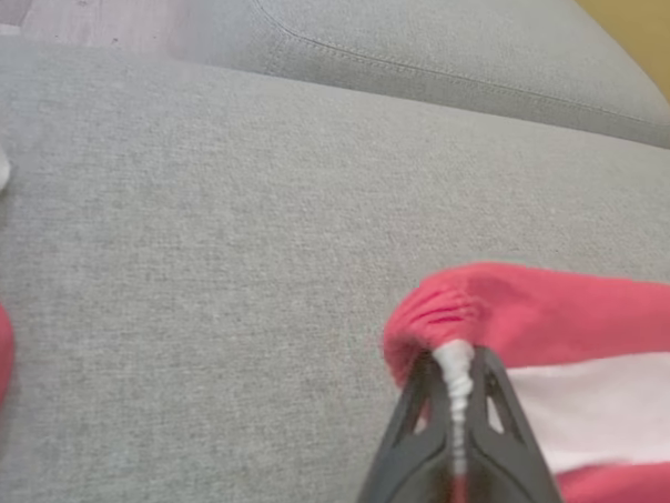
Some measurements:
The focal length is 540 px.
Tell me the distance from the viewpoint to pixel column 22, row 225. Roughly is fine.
~8 in
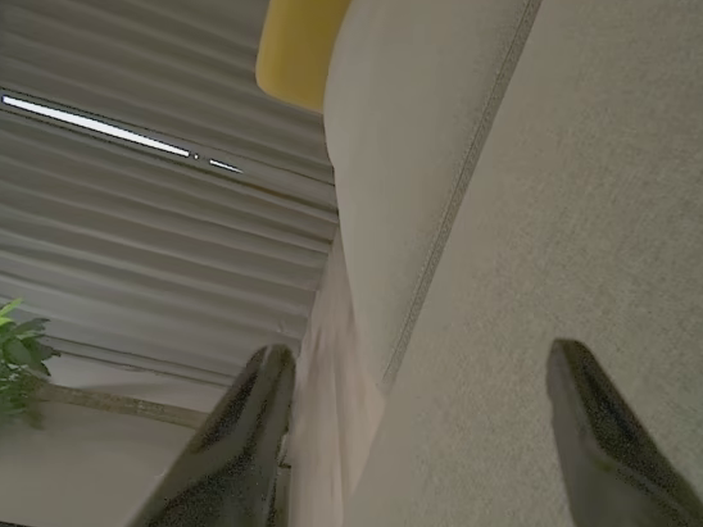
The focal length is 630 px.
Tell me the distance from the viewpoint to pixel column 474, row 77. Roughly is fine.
~24 in
